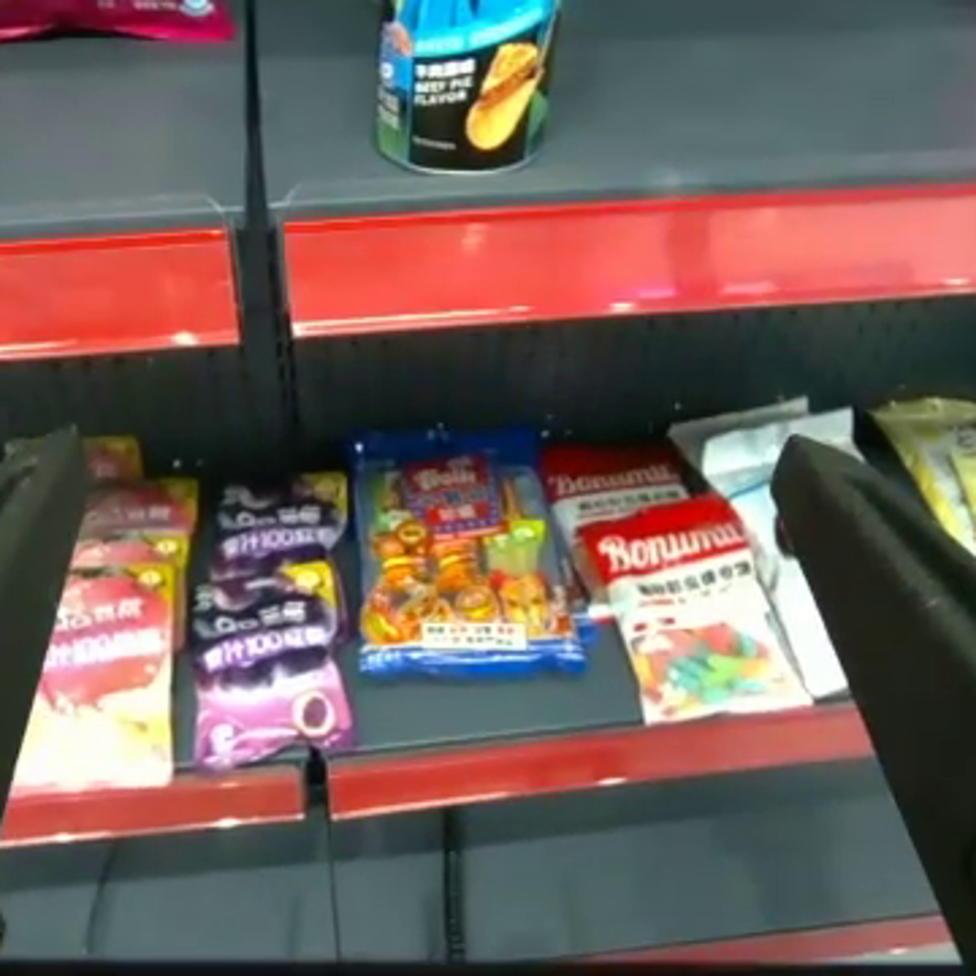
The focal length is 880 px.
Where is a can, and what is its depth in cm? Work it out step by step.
Position in the image: (464, 50)
Edge pixels: (380, 86), (549, 86)
Apparent size = 549 - 380 = 169 px
Physical size ~ 6.0 cm
Distance from the camera = focal length * physical size / apparent size = 880 * 6.0 / 169 = 31.2 cm
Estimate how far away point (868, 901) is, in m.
0.951
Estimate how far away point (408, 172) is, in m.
0.318
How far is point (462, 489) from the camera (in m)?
0.725
